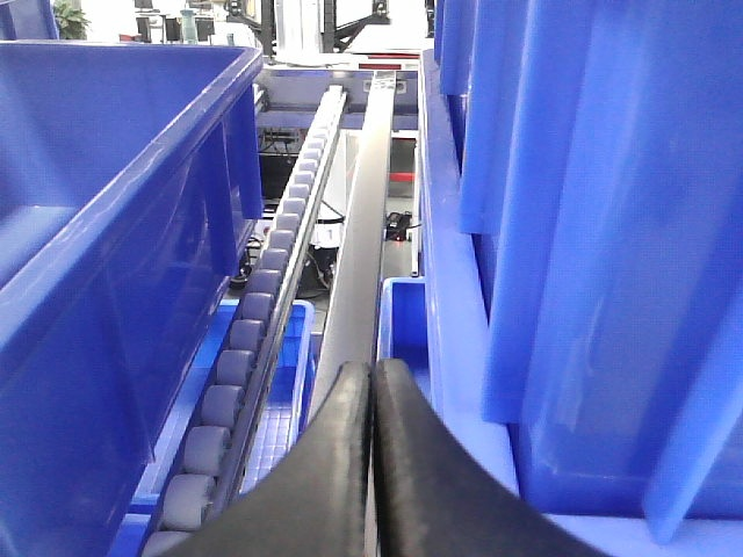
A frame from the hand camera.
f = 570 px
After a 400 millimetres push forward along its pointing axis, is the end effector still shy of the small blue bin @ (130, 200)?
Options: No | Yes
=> No
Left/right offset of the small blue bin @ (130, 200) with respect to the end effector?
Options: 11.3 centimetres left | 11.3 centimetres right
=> 11.3 centimetres left
